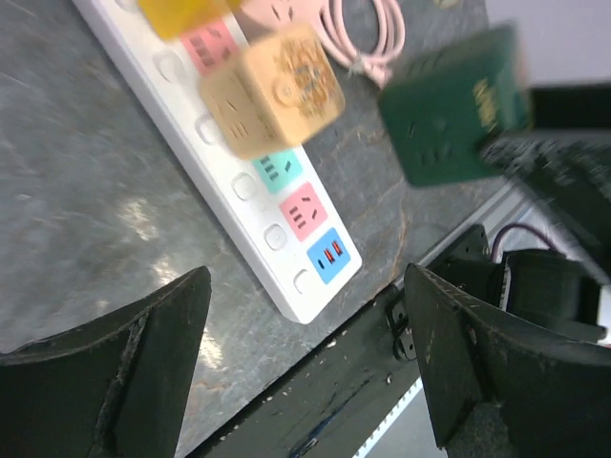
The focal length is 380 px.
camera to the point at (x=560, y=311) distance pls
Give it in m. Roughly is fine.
Around 0.31 m.

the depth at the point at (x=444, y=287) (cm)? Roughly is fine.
The point at (x=444, y=287) sits about 12 cm away.

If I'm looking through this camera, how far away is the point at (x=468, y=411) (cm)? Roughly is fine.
Its depth is about 9 cm.

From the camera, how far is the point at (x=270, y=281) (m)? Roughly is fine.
Roughly 0.27 m.

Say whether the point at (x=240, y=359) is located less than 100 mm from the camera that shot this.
nope

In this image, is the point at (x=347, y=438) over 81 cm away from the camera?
nope

